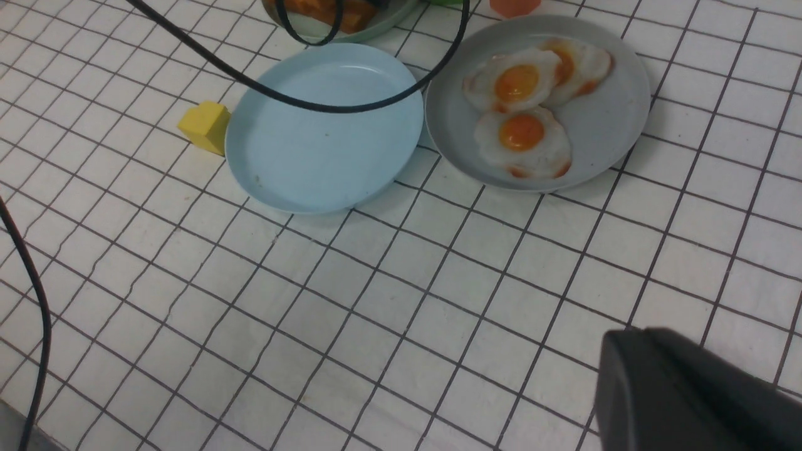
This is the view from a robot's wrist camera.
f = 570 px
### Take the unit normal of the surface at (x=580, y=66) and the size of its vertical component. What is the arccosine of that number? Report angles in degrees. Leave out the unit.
5

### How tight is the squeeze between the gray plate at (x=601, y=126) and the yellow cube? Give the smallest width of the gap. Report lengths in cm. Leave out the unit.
18.8

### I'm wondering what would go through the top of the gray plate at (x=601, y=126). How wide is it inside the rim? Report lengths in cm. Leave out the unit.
16.8

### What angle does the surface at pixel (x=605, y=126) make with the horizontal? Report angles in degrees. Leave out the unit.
1

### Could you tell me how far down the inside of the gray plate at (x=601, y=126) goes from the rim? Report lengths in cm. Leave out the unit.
1.5

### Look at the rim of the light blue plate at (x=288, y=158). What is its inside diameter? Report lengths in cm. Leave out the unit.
17.1

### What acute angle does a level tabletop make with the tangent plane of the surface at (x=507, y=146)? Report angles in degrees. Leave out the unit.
10

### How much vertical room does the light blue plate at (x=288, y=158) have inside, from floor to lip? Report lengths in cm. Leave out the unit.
1.6

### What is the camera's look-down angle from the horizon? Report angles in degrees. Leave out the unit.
61

